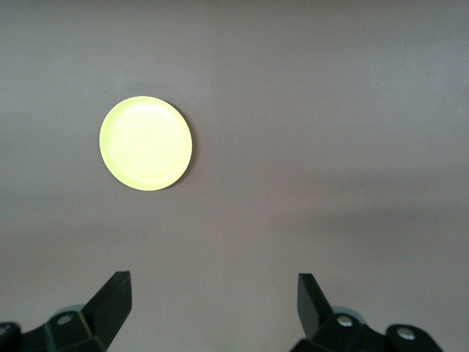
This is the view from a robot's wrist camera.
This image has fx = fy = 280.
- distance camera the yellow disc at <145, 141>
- 56.7 cm, roughly.
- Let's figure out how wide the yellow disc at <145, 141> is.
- It's about 18.5 cm across.
